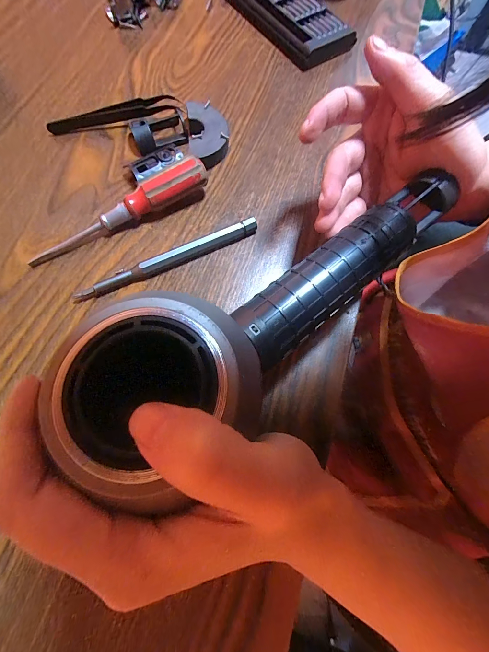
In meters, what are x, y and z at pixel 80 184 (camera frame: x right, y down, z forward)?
(-0.131, -0.113, 0.233)

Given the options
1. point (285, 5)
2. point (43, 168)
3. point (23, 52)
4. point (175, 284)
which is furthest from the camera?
point (285, 5)

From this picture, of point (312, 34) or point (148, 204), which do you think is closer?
point (148, 204)

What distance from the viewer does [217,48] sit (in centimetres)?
29.1

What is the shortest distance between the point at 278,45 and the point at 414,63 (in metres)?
0.208

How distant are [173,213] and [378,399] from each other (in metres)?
0.277

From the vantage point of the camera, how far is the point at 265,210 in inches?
9.18

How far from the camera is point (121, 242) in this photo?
217 millimetres

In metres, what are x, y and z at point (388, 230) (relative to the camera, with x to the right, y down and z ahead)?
(0.080, -0.053, 0.161)

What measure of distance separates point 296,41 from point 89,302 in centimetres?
31.4

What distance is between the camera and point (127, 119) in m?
0.251

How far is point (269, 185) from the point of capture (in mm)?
242

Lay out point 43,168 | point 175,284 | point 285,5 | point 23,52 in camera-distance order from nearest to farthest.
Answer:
1. point 175,284
2. point 43,168
3. point 23,52
4. point 285,5

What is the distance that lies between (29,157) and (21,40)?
13.4 centimetres

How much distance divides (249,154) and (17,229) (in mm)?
193

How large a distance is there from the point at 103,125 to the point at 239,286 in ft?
0.626

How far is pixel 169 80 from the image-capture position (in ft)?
0.895

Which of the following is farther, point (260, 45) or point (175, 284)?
point (260, 45)

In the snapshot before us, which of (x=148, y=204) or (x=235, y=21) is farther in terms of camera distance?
(x=235, y=21)

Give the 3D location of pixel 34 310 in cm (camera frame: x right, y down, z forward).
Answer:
(-14.3, -1.0, 19.8)

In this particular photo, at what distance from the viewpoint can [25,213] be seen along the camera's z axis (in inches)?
8.71

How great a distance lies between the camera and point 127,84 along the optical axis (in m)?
0.268

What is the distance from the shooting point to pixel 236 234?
0.216 metres
